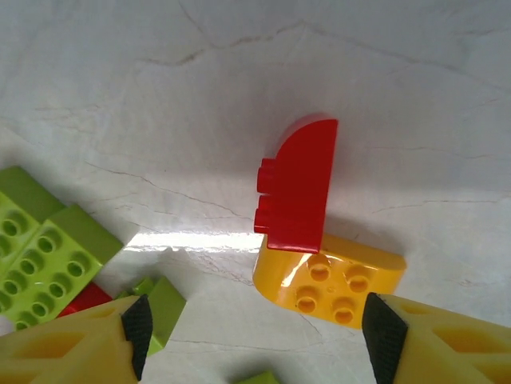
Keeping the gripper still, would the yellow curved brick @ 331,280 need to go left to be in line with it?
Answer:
Yes.
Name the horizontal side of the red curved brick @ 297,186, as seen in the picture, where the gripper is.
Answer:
Left.
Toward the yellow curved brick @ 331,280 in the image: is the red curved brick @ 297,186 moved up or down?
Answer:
Down.
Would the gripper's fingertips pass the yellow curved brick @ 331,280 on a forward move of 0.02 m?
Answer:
No.
